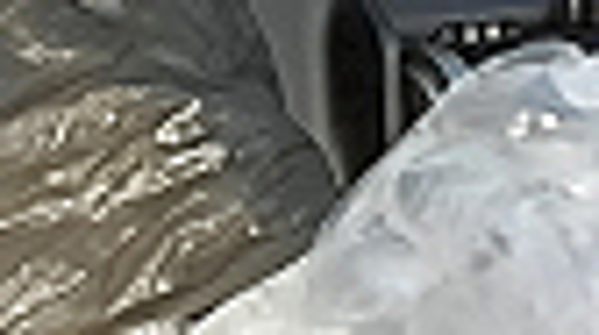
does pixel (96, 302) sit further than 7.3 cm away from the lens yes
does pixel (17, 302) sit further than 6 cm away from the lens yes
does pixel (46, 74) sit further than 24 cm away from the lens no
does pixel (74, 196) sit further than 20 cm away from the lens no
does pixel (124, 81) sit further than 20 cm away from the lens no
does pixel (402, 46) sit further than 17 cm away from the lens yes
